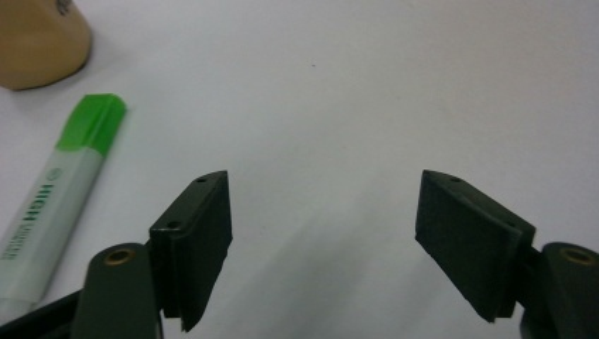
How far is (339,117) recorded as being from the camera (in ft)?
0.584

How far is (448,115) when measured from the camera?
6.84 inches

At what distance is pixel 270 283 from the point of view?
5.17 inches

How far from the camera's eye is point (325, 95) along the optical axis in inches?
7.42

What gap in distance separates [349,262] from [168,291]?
0.083 m

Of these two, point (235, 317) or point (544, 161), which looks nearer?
point (235, 317)

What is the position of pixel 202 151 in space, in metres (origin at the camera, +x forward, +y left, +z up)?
(0.171, 0.054, 0.010)

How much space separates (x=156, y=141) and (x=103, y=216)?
0.049 meters

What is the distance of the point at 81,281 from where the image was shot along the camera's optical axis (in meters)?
0.136

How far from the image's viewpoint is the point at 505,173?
0.496ft

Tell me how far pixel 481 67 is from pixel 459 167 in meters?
0.081

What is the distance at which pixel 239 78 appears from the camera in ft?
0.659

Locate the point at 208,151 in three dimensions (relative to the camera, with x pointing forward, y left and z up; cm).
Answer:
(17.1, 5.1, 1.0)

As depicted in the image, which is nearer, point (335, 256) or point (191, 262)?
point (191, 262)

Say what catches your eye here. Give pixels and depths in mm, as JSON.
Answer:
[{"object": "cup", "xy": [38, 43], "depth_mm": 187}, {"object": "highlighter", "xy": [60, 197], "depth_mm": 144}]

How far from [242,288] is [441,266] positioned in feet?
0.267

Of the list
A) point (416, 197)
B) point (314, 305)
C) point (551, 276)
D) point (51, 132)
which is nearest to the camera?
point (551, 276)

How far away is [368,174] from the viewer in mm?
156
